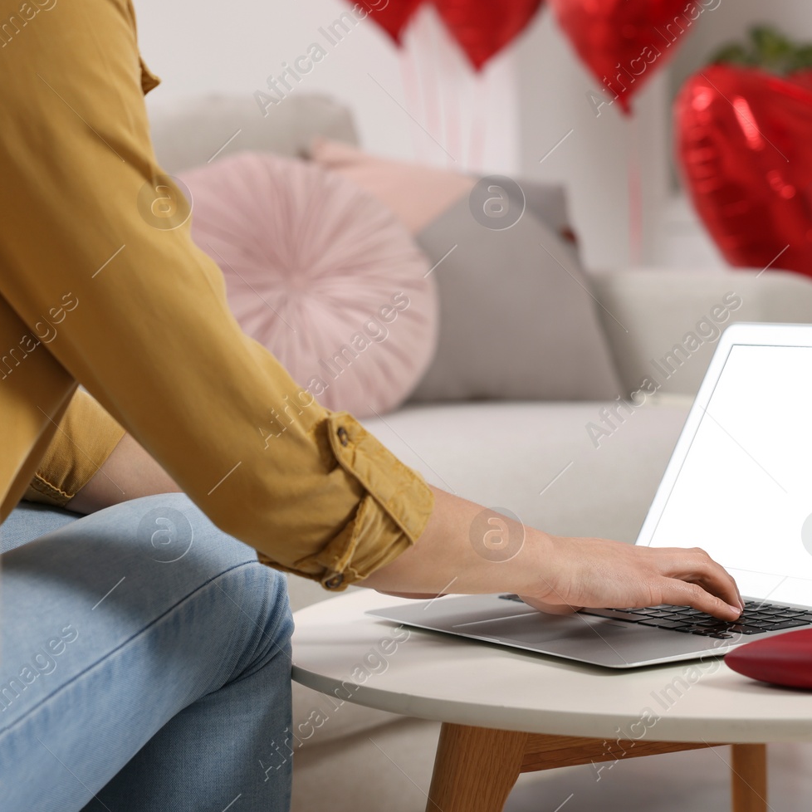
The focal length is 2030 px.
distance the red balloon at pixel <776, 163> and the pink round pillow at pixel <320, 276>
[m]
0.900 meters
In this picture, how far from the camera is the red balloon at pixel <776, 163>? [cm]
321.8 centimeters
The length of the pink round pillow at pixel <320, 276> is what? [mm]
378 millimeters
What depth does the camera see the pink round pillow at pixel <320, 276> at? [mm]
2598 millimeters
